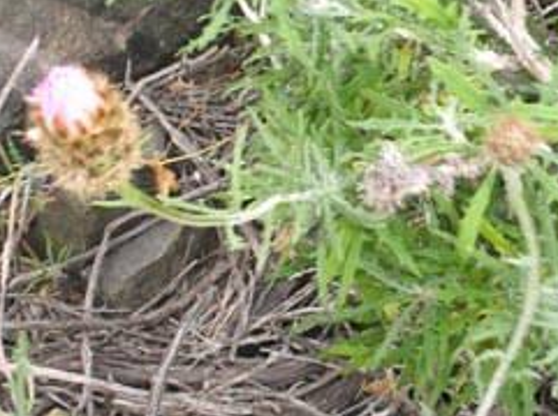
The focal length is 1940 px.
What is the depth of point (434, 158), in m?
0.456
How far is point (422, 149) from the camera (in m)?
0.448
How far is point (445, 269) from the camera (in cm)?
50.2
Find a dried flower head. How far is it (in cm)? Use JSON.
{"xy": [84, 130], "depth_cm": 41.1}
